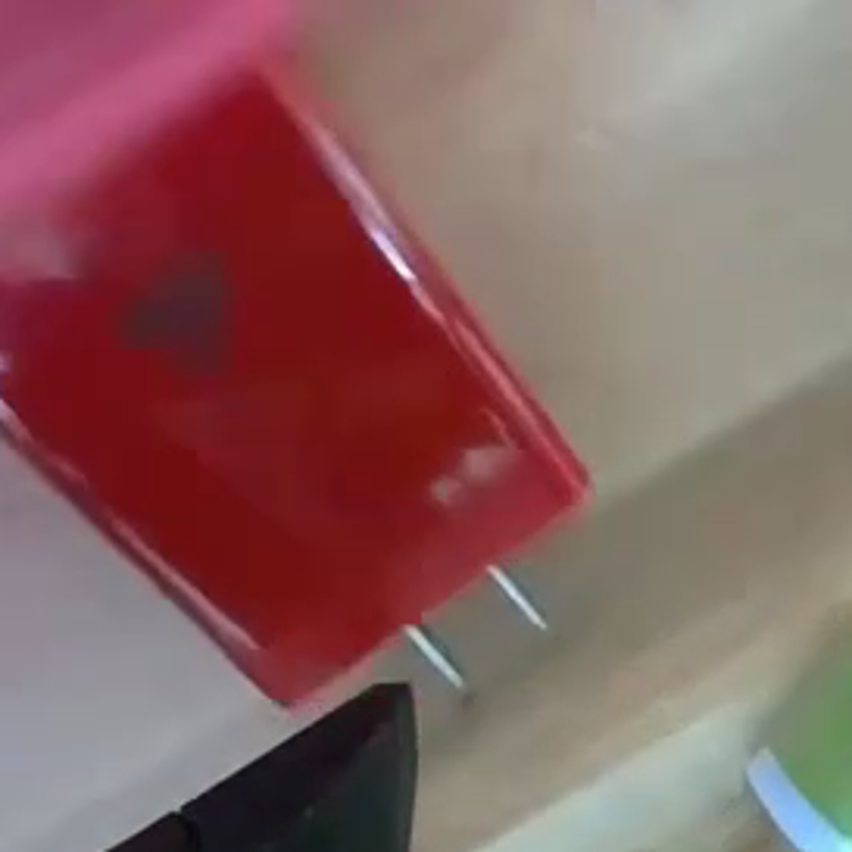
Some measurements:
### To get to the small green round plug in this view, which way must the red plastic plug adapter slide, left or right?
right

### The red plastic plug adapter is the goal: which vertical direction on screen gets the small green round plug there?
up

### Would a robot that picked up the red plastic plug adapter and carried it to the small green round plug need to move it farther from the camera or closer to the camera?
farther

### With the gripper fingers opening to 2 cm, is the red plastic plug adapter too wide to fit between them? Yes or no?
Yes.

